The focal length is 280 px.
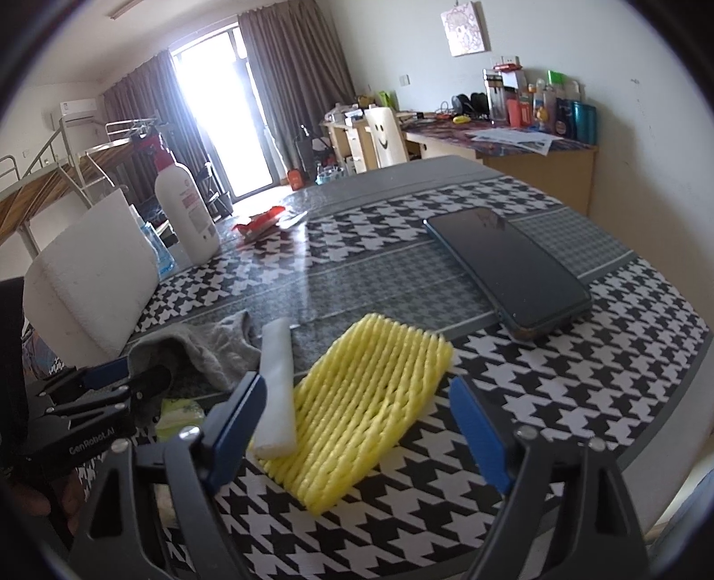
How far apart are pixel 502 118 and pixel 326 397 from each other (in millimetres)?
1161

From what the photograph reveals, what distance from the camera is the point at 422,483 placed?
105 mm

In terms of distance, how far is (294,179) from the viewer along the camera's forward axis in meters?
3.05

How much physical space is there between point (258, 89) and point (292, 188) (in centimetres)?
152.3

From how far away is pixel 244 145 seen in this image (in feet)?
10.02

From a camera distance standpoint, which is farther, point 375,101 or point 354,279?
point 375,101

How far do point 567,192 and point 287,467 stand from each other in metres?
0.94

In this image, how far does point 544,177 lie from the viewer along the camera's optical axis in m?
0.54

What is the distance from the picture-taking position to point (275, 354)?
0.17 m

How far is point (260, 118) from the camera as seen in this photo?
287.7 cm

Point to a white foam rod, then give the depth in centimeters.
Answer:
(279, 393), 13.9 centimeters

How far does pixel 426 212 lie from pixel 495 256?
0.13 metres

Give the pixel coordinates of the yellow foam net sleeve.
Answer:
[371, 402]

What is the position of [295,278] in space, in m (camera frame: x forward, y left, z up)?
(0.253, 0.058, 0.025)

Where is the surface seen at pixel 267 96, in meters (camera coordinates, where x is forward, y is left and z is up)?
(2.608, 1.143, 2.659)

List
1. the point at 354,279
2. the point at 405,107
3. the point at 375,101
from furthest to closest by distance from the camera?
the point at 375,101 → the point at 405,107 → the point at 354,279

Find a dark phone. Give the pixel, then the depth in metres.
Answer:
(509, 267), 0.178 metres

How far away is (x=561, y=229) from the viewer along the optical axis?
0.731 feet

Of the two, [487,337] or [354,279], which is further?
[354,279]

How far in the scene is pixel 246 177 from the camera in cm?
334.5
